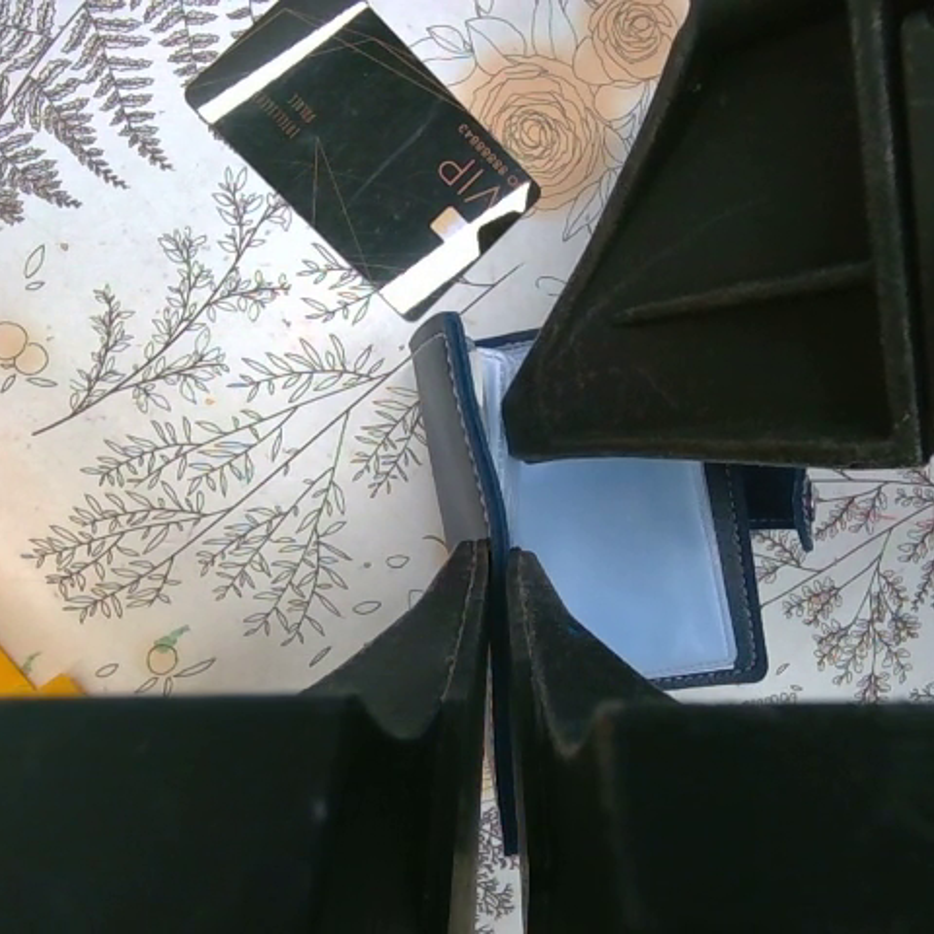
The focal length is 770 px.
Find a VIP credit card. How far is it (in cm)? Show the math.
Location: (323, 102)
Endpoints: (296, 210), (432, 74)
Span in the image = √((432 - 296)² + (210 - 74)²) = 192 px
True span ≈ 5.4 cm
Distance from the camera = focal length × true span / span in the image = 770 × 5.4 / 192 = 21.7 cm
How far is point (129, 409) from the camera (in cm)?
20.3
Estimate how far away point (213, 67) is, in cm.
20.1
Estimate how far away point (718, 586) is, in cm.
20.3
